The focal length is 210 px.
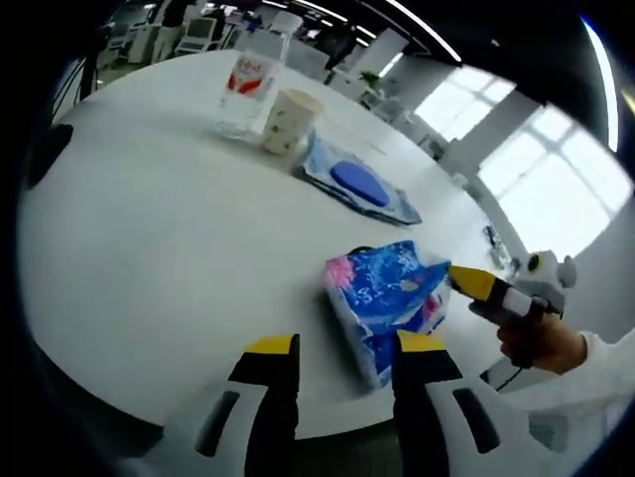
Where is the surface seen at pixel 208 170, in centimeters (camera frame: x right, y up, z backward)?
(-13.4, 7.6, -17.8)

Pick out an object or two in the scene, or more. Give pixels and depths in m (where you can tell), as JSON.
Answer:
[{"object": "tissue pack", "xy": [383, 298], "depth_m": 0.167}, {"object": "flat wipes packet", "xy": [360, 186], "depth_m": 0.309}, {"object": "cup", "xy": [287, 121], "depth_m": 0.214}, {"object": "bottle", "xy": [246, 89], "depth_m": 0.174}, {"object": "counter", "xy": [149, 248]}]

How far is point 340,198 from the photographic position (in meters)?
0.274

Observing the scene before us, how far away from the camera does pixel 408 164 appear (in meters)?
0.645

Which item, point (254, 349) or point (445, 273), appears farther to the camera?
point (445, 273)

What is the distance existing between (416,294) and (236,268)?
152 millimetres

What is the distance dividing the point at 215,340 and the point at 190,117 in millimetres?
287

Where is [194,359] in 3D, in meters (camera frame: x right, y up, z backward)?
(-0.089, -0.070, -0.093)

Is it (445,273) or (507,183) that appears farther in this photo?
(507,183)

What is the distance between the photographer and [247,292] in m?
0.141

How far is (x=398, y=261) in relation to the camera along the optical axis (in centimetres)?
20.5

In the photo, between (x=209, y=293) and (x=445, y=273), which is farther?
(x=445, y=273)

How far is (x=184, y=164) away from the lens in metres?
0.162

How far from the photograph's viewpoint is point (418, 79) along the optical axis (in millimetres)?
3570

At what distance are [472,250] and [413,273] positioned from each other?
1.606 feet

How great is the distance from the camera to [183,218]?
137mm

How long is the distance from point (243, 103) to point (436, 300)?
0.317 meters

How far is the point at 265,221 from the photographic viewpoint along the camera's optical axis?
187 millimetres
